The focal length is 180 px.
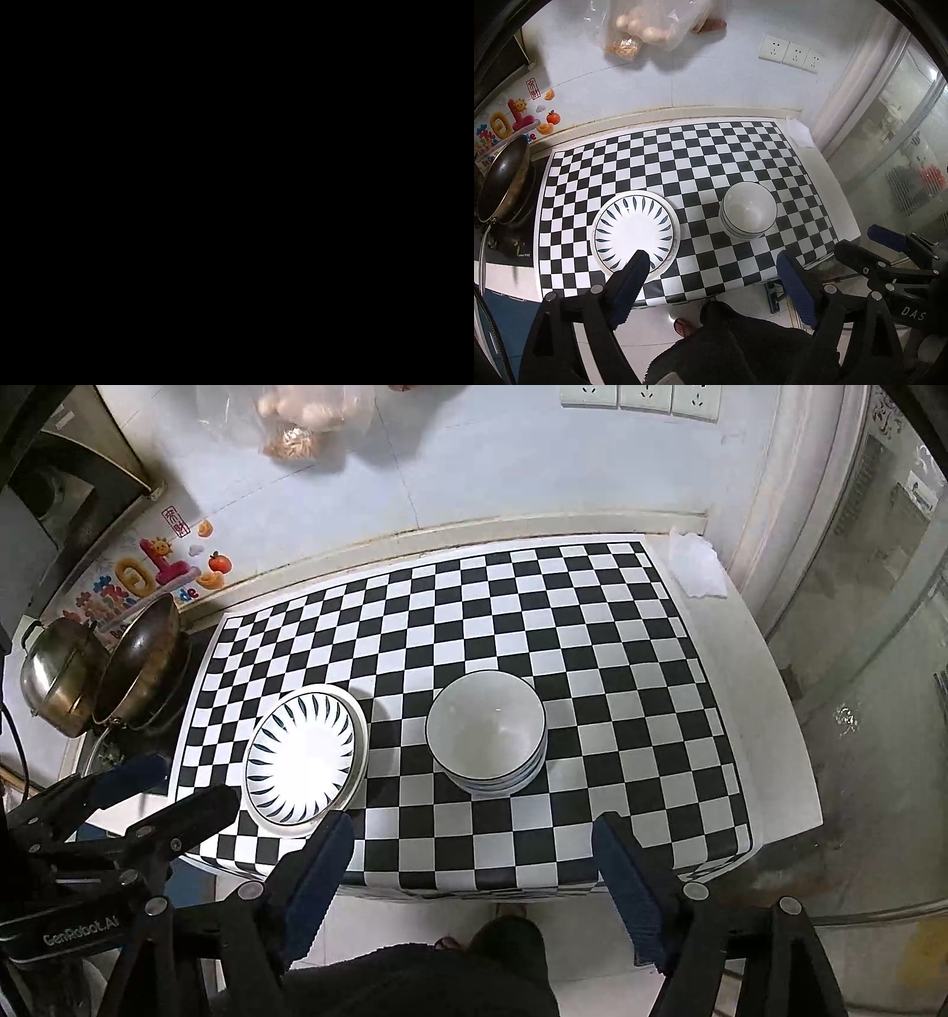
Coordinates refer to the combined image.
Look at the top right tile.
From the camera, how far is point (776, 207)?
1.141 ft

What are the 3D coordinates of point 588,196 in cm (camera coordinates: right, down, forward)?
(-33.2, -0.9, 40.9)

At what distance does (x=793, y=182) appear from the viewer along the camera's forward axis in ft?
1.692

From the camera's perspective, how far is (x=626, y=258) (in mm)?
333

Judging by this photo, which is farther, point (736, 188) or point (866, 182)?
point (866, 182)

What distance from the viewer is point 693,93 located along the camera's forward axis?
516 mm

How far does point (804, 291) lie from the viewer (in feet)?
0.237

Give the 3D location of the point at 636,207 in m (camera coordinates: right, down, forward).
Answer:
(-0.169, 0.016, 0.383)

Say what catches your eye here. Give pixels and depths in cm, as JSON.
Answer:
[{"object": "checkered mat", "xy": [699, 154], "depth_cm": 51.7}]

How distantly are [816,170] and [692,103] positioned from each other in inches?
19.34

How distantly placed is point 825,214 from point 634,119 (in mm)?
691

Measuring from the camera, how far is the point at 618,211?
37.1 cm

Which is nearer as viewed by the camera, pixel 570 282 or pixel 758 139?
pixel 570 282

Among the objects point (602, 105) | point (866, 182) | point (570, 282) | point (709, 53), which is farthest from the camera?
point (866, 182)

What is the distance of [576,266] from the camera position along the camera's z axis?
32.2 centimetres

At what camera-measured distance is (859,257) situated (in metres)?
0.095

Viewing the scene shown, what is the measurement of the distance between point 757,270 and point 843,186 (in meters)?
0.579

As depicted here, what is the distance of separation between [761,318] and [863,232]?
0.817 metres
